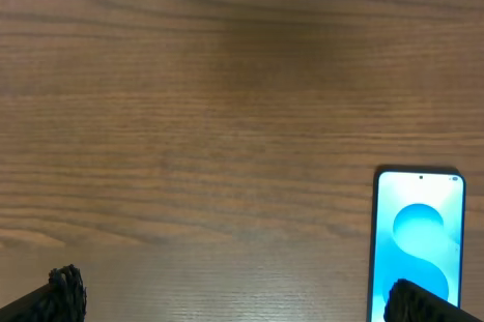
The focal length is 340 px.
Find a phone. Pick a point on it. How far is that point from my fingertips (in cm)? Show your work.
Where the fingertips would meet: pixel (231, 300), depth ≈ 9.5 cm
Phone: pixel (420, 192), depth ≈ 29.0 cm
Forward = object depth - fingertip depth = 29.0 - 9.5 = 19.5 cm
Right of the fingertips ≈ 16.2 cm
Down from the fingertips ≈ -2.5 cm
Straight-line distance = √(forward² + right² + down²) = √(19.5² + 16.2² + (-2.5)²) = 25.5 cm
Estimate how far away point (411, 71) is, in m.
0.302
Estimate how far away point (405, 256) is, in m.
0.290
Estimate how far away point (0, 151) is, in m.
0.321
